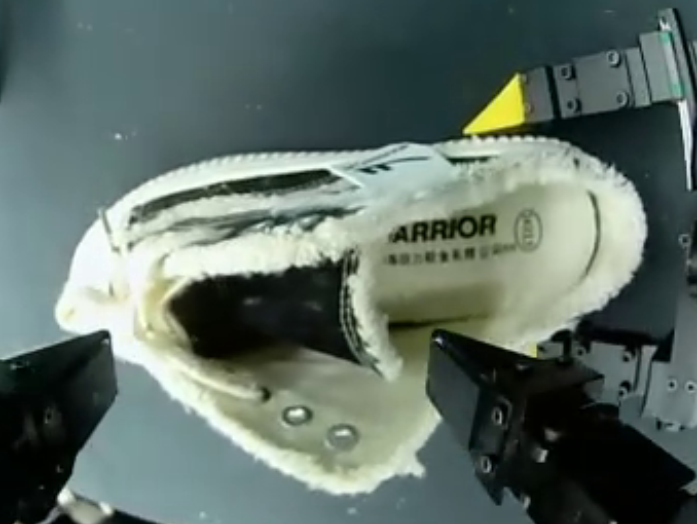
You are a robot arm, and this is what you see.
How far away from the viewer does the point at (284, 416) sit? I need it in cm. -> about 14.3 centimetres
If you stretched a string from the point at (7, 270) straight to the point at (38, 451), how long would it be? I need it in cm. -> about 29.3 centimetres
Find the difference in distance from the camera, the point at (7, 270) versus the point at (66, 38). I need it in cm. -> about 6.2 centimetres
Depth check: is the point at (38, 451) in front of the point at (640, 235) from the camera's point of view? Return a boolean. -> true
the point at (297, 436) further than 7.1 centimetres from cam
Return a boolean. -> true
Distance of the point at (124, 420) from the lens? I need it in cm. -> about 27.6 centimetres
